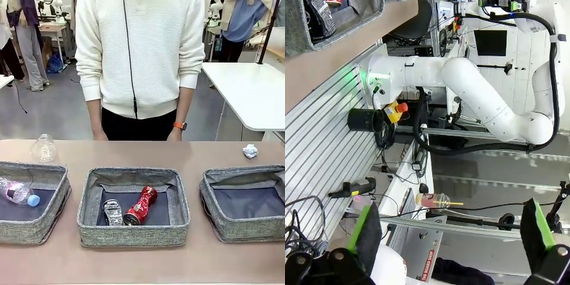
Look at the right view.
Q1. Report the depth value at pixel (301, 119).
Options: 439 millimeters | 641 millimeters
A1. 641 millimeters

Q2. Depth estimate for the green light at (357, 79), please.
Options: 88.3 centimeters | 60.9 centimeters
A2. 88.3 centimeters

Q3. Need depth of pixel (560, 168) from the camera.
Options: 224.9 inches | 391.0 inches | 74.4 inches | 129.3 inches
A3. 129.3 inches

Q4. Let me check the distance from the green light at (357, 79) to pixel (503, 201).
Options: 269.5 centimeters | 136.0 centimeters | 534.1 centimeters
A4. 269.5 centimeters

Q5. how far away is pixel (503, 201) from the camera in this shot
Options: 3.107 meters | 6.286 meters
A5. 3.107 meters

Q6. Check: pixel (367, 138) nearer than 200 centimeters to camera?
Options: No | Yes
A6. Yes

